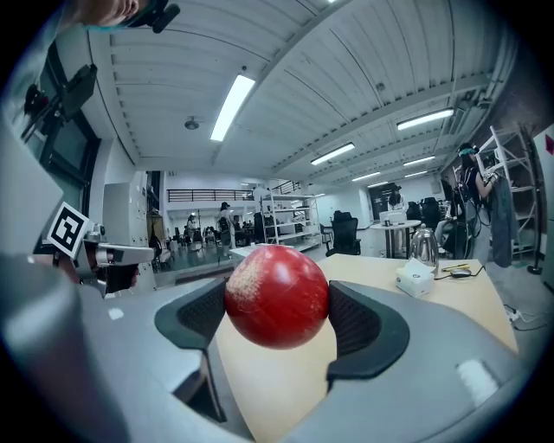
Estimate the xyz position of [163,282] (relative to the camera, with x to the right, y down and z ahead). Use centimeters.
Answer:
(-242.8, 138.3, 207.0)

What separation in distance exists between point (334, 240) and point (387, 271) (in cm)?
192.9

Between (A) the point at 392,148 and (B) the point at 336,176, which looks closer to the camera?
(A) the point at 392,148

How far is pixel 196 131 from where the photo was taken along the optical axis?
188.1cm

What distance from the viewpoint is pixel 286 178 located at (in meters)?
4.54

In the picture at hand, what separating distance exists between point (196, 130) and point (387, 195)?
21.243ft

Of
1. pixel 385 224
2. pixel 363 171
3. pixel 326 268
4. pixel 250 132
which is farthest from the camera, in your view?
pixel 363 171

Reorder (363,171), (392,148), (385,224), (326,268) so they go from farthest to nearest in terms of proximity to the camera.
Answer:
(363,171) > (392,148) > (385,224) > (326,268)

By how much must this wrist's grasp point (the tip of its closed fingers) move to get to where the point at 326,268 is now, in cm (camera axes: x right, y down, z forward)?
(32.0, 27.8, 67.6)

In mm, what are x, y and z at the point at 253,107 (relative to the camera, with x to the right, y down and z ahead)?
(-384, -1690, 1657)

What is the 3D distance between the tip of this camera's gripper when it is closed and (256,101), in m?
2.29

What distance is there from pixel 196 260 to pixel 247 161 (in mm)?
3032

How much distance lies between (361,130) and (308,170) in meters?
2.44

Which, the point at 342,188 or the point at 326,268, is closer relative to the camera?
the point at 326,268

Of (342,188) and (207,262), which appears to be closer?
(207,262)

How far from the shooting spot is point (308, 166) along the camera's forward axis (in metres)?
4.27

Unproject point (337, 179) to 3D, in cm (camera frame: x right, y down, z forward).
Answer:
(248.8, -159.0, 514.1)

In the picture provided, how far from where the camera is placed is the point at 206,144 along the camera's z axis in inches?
92.66

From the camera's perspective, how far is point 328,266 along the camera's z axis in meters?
0.82

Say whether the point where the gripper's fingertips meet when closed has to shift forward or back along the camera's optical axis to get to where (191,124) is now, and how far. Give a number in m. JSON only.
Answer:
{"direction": "forward", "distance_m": 1.212}

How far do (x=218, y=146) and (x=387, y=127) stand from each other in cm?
383.9

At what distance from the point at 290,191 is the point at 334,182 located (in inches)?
85.13

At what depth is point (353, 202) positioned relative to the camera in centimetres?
486.2

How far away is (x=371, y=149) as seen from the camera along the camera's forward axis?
3173 millimetres

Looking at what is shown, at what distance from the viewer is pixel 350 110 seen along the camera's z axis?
1768 millimetres

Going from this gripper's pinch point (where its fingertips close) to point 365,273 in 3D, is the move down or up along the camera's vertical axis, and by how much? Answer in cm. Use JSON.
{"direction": "down", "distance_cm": 25.0}

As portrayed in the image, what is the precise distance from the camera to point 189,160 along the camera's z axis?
2.75 m
